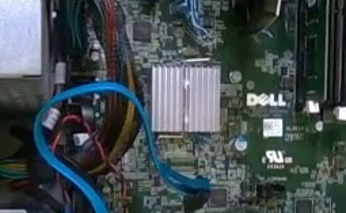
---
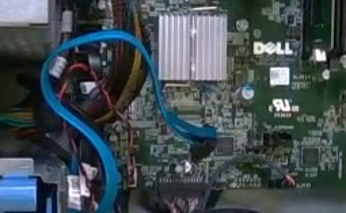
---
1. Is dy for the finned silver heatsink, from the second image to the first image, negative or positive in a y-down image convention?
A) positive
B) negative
A
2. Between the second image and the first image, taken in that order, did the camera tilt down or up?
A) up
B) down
A
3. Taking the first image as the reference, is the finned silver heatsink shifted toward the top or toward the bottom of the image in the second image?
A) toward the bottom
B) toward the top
B
